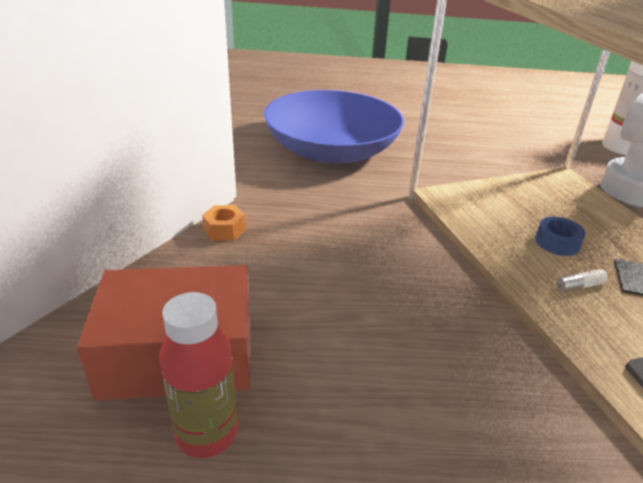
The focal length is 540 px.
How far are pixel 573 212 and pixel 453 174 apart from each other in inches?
6.34

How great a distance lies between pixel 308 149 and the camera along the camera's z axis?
2.191ft

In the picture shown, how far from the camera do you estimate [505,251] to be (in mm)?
553

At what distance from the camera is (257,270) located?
533 mm

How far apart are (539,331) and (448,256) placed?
0.130m

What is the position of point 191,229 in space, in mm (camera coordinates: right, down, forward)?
(-139, -13, 586)

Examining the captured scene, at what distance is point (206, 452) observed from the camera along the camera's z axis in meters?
0.364

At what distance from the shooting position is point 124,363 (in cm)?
38.4

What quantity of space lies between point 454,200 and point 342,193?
0.136m

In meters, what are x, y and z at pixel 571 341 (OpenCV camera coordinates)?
(0.213, 0.085, 0.449)

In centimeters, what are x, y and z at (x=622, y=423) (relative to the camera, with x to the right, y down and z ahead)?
(22.3, 13.5, 38.9)

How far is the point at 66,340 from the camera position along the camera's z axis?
0.451 metres

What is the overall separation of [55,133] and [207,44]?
6.73 inches

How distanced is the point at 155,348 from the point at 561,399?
0.309m

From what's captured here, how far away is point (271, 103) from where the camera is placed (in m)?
0.752

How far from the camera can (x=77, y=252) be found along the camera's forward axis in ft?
1.570

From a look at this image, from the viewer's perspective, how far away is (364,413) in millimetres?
400

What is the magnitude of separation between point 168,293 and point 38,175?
134 mm
